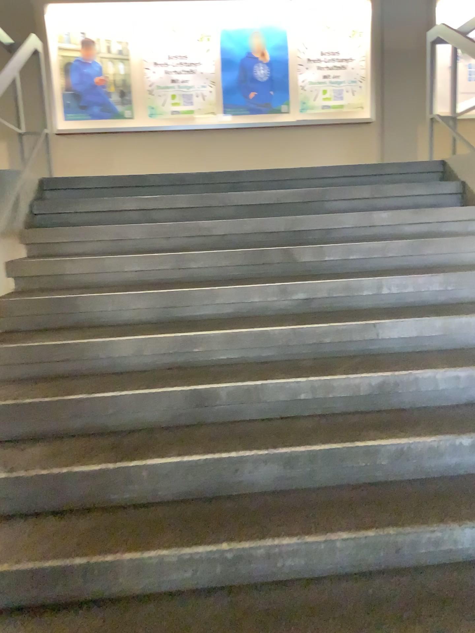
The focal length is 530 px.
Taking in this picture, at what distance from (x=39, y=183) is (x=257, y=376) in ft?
7.35

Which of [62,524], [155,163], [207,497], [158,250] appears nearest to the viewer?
[62,524]

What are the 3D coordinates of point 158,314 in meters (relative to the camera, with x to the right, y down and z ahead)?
(-0.38, 0.02, 2.54)

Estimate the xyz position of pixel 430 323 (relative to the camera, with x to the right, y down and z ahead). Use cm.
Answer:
(93, 7, 252)

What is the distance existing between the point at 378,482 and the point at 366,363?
0.56 meters

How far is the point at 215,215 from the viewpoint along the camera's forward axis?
131 inches

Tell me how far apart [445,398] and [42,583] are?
1.65 meters

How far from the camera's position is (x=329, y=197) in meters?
3.37

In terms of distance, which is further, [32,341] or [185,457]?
[32,341]

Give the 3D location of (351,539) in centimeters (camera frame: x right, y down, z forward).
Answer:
(36, 73, 166)

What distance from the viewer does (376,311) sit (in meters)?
2.63

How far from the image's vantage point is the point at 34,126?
336cm

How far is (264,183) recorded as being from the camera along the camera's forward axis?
11.6 feet

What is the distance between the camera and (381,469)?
6.35 ft

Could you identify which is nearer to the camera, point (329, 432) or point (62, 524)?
point (62, 524)

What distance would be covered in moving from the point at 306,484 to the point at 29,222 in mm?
2292

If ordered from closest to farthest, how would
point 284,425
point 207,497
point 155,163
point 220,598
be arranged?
point 220,598
point 207,497
point 284,425
point 155,163

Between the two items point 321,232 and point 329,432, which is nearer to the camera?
point 329,432

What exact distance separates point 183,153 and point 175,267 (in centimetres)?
136

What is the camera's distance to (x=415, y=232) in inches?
119

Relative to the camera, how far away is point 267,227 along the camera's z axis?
3.13m

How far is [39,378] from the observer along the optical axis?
2.28 m

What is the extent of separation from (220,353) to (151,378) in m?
0.33
